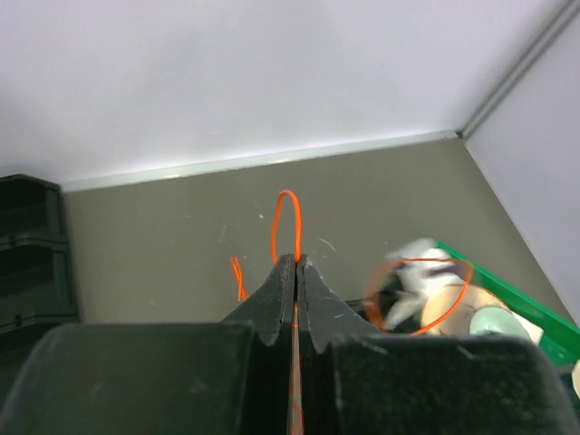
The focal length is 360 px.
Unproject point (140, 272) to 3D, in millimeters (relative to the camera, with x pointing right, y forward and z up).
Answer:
(-263, 600, -92)

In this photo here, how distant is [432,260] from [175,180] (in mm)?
541

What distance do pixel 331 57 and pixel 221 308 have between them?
461mm

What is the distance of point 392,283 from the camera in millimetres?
340

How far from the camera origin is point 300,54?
57.1 cm

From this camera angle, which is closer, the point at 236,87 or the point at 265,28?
the point at 265,28

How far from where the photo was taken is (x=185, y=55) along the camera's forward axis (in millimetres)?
514

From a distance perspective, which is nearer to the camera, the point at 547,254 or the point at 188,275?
the point at 188,275

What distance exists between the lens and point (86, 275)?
0.582m

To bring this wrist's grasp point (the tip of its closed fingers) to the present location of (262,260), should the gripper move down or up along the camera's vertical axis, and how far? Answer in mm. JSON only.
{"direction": "down", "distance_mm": 58}

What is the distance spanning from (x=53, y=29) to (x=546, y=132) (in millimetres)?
872

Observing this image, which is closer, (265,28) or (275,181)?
(265,28)

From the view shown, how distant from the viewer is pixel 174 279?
604mm

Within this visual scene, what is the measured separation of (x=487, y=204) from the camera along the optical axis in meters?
0.807

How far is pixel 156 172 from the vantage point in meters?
0.699

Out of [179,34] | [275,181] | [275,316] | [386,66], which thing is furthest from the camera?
[275,181]

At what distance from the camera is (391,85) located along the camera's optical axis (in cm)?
69.8

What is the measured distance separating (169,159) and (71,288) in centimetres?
29.1

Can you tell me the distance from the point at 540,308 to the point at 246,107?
2.130ft

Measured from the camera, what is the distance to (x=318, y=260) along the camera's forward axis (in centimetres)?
66.6

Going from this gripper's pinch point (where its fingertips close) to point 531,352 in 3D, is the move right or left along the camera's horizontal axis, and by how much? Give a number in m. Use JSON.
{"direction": "right", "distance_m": 0.021}

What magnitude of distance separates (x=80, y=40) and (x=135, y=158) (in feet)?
0.807

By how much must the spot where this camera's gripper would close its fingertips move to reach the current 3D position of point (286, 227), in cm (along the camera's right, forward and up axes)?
(-1.6, 53.9, 0.2)

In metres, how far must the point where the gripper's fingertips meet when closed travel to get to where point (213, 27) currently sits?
0.457

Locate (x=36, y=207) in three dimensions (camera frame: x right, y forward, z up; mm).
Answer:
(-456, 619, 19)

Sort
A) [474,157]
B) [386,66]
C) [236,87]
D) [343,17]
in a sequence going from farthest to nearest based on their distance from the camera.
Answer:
1. [474,157]
2. [386,66]
3. [236,87]
4. [343,17]

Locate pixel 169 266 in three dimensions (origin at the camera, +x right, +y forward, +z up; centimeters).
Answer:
(-21.8, 61.2, -8.5)
